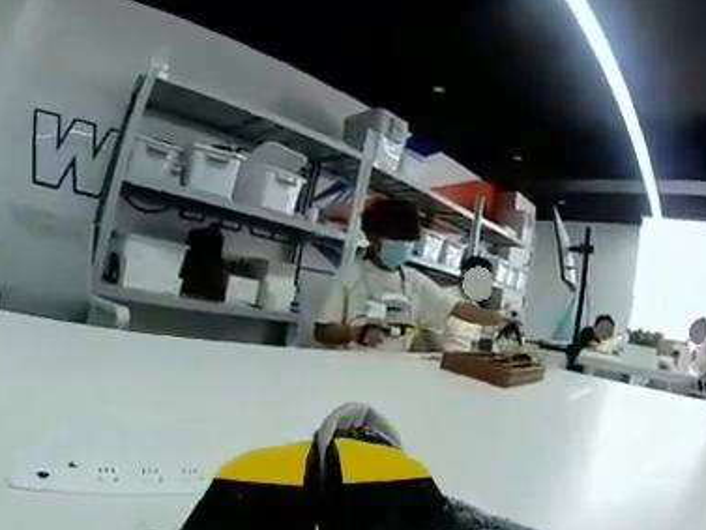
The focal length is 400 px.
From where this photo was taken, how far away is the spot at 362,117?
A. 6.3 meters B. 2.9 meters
B
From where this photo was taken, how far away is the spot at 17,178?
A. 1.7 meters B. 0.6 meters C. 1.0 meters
A
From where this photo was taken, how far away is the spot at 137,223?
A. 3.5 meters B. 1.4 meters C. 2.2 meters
C
